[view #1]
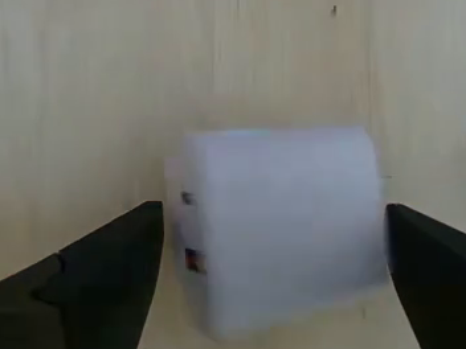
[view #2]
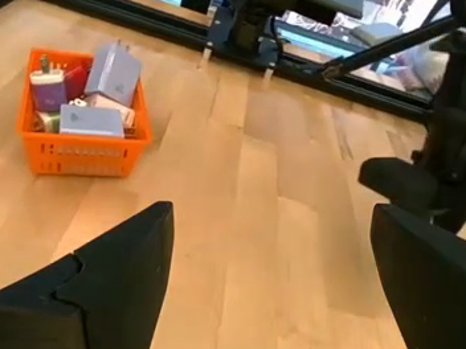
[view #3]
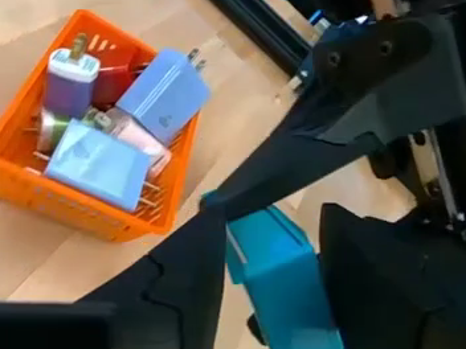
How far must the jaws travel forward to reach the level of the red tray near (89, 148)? Something like 14.3 centimetres.
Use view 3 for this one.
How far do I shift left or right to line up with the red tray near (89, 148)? About 9.6 centimetres left, I think.
